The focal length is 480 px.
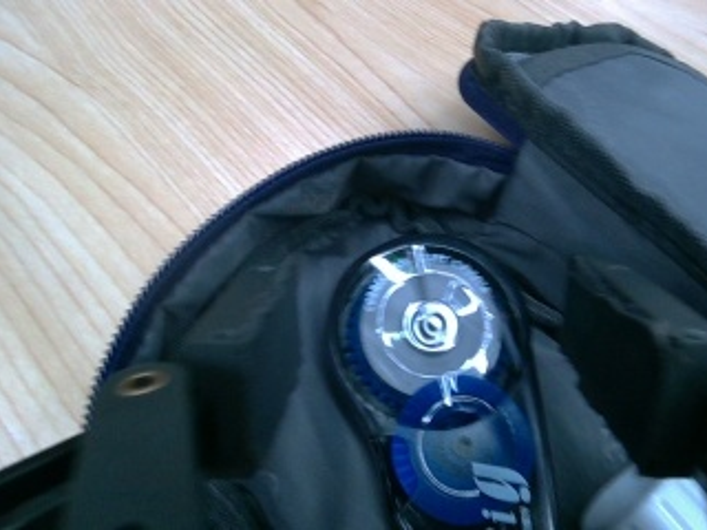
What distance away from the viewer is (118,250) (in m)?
0.153

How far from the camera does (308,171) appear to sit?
0.110 m

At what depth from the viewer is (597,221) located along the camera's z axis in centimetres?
10.6

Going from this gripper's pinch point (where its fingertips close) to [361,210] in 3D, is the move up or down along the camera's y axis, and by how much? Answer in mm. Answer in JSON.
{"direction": "up", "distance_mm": 23}

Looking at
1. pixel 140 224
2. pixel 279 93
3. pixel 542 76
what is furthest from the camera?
pixel 279 93

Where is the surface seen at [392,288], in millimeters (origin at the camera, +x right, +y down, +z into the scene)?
(8, 5, 101)

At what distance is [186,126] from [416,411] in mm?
134

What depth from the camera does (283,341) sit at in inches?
3.07

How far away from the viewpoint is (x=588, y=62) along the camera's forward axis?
13.5 cm

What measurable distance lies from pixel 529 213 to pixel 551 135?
0.020m

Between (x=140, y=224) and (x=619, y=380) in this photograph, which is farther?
(x=140, y=224)

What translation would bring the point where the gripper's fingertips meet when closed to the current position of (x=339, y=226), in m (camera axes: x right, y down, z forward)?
(-0.022, -0.018, 0.008)

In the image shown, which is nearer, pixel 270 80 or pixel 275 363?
pixel 275 363

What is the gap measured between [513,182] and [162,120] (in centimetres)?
12.5

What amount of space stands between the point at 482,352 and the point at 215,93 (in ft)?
0.459

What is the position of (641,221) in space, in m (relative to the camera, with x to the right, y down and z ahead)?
(0.062, -0.009, 0.097)

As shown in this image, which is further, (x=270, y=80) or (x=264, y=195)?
(x=270, y=80)

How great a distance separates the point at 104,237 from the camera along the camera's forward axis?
0.156m

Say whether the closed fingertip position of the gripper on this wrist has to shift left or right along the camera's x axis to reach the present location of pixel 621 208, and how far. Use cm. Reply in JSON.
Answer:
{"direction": "right", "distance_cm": 4.0}

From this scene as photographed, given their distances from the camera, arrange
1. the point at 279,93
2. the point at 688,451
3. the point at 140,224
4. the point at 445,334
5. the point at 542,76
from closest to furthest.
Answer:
the point at 688,451
the point at 445,334
the point at 542,76
the point at 140,224
the point at 279,93

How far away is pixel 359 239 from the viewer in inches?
4.79

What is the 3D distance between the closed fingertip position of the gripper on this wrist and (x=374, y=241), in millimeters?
24

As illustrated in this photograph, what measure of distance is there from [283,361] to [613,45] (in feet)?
0.495

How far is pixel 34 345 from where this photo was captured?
142mm

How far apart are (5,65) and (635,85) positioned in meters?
0.222

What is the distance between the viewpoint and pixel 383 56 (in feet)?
0.602

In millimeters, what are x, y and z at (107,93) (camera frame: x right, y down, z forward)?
(-90, -63, 182)
